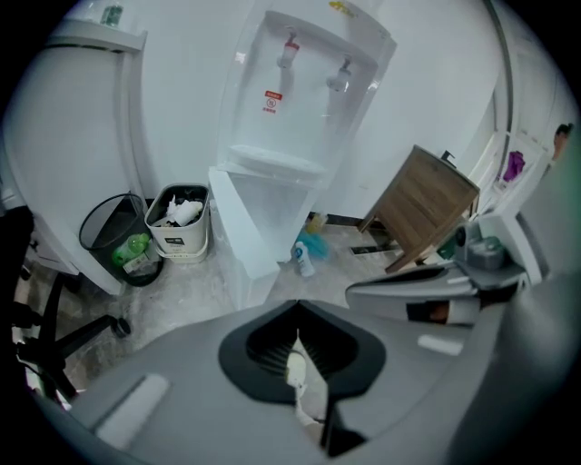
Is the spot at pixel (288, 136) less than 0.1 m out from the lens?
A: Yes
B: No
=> B
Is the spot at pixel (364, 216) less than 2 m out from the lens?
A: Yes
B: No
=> A
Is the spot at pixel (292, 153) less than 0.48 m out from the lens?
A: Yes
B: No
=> A
